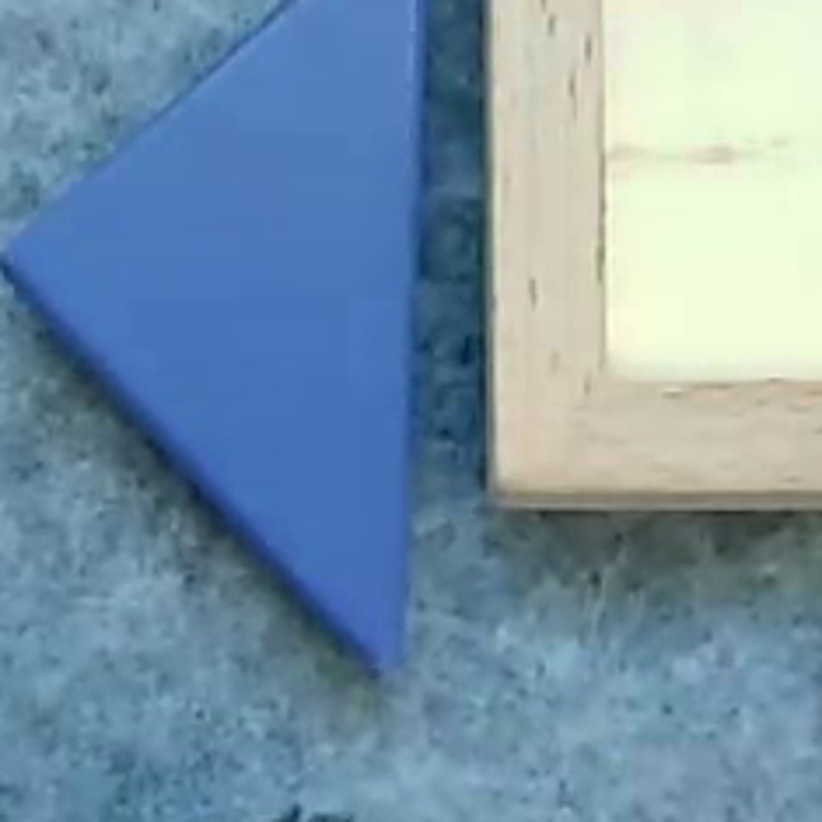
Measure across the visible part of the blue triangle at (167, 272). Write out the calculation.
Real span ≈ 3.3 cm
Opposite edges: (5, 267), (414, 280)
Span in pixels = √((414 − 5)² + (280 − 267)²) = 409 px
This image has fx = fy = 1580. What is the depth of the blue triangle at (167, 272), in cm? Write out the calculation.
Depth = focal length × real span / span in pixels = 1580 × 3.3 / 409 = 12.7 cm
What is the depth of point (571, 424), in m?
0.128
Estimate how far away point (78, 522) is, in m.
0.135
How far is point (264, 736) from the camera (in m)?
0.134
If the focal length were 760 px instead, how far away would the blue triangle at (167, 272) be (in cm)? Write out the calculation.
Depth = focal length × real span / span in pixels = 760 × 3.3 / 409 = 6.1 cm
